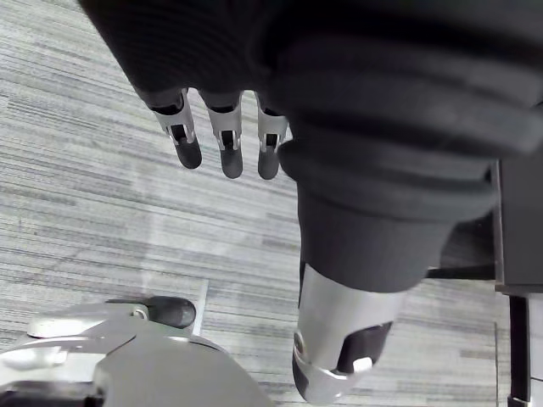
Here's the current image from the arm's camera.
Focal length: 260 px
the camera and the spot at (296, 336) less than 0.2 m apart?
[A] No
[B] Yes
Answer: B
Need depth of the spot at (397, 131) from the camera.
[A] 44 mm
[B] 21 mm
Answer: A
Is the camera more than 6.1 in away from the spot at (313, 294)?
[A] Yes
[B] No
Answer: B
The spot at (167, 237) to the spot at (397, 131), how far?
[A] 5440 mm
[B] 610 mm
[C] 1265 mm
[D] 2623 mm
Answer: B
